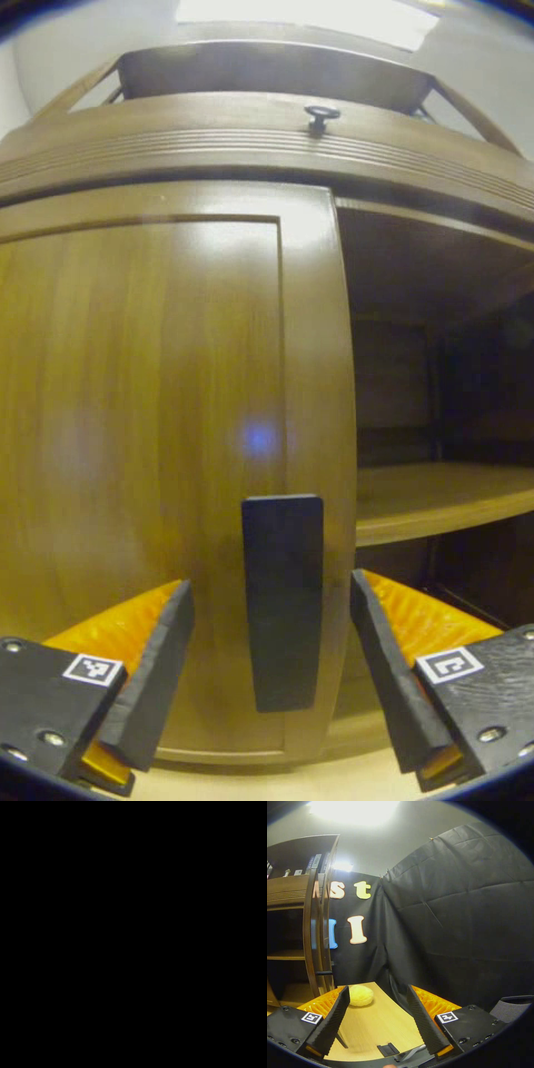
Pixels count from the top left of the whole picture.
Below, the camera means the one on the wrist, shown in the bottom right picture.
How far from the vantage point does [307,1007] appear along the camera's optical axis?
2.43 inches

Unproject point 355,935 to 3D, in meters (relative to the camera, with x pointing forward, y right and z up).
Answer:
(1.201, -0.482, -0.015)

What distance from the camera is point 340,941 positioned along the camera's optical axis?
1.11m

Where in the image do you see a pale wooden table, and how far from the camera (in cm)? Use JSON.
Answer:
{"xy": [378, 1023], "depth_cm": 40.9}

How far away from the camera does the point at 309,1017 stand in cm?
4.5

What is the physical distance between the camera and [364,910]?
131.4 cm

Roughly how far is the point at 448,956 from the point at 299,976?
108.5cm

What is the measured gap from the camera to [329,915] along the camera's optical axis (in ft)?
3.49

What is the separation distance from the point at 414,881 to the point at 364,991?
3.308ft

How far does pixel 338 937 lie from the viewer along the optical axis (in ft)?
3.64

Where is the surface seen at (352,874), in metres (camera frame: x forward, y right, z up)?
(1.281, -0.590, 0.895)

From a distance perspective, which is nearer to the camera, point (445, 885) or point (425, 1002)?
point (425, 1002)

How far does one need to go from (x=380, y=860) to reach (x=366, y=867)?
30.3 centimetres

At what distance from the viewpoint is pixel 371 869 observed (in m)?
1.54

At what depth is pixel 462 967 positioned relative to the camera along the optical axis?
58.6 centimetres

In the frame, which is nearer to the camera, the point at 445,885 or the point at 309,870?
the point at 309,870

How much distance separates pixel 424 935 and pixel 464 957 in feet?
1.12

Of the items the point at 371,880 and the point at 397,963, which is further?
the point at 371,880
